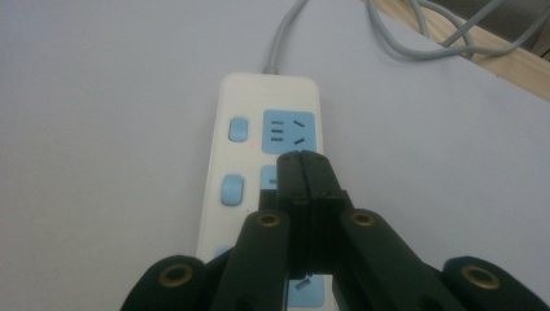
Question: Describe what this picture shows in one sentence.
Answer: A black robotic gripper is held over a white power strip with blue switches and sockets, lying on a pale surface with grey cable nearby.

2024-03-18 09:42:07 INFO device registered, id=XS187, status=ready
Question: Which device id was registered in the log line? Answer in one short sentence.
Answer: The registered device id is XS187.

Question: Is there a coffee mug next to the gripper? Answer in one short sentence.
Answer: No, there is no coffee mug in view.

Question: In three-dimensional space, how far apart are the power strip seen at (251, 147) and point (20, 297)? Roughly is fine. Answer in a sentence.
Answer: Point (20, 297) lies at a distance from the power strip seen at (251, 147) of about 15 cm.

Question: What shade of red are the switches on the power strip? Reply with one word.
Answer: Blue

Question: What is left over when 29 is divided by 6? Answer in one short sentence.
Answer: The remainder is 5.

